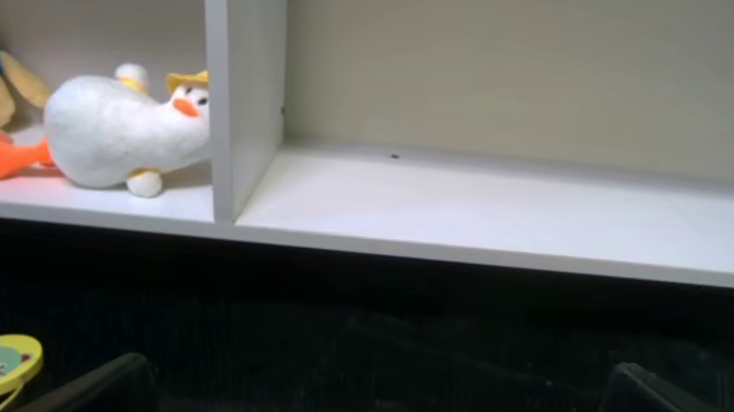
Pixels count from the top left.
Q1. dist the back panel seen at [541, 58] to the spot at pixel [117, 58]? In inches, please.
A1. 14.8

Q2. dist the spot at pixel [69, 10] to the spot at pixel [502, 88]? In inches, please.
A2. 15.0

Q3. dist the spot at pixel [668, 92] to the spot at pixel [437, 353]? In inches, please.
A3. 13.1

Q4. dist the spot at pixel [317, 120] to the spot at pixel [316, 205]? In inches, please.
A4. 5.8

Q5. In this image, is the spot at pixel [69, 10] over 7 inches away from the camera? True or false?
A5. True

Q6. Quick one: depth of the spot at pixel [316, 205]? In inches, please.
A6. 13.5

